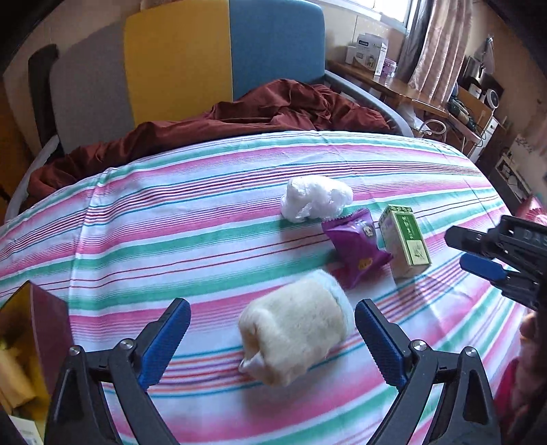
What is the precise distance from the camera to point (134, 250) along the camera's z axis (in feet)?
0.558

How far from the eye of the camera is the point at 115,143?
24.9cm

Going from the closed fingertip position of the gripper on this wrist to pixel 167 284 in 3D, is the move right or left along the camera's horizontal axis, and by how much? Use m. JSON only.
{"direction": "left", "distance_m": 0.087}

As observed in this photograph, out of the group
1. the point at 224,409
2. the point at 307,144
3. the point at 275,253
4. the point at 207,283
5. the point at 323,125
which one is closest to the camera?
the point at 224,409

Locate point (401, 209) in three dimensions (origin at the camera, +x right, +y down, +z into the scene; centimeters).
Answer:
(13.5, -3.1, 18.7)

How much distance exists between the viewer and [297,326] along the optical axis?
110 millimetres

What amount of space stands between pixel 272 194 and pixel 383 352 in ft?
0.606

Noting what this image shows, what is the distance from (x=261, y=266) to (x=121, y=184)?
0.216m

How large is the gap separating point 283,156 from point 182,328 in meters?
0.234

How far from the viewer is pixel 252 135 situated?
29.9 cm

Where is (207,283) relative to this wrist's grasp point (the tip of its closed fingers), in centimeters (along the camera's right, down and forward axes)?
(-5.2, 0.1, 3.2)

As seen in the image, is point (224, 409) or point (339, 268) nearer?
point (224, 409)

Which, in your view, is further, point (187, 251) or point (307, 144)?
point (307, 144)

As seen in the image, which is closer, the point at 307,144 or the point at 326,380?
the point at 326,380

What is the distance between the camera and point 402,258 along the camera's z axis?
0.542 feet

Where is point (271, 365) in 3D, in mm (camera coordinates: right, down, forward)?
(0, 67, 98)

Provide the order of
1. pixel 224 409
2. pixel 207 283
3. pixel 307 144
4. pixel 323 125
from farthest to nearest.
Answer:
1. pixel 323 125
2. pixel 307 144
3. pixel 207 283
4. pixel 224 409

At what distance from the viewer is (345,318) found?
0.391 ft

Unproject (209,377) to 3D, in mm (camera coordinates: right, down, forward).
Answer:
(-44, 99, 122)

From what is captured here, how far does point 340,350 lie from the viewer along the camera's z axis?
0.462ft

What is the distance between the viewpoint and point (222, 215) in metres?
0.201

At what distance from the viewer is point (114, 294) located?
14.5 cm

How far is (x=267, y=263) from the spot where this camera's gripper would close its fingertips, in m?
0.050

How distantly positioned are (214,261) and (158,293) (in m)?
0.057

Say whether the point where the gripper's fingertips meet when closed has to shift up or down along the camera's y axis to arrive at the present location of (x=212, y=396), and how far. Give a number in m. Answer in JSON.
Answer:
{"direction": "down", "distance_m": 0.077}

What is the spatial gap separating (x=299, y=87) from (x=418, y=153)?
305mm

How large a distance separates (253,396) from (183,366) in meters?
0.055
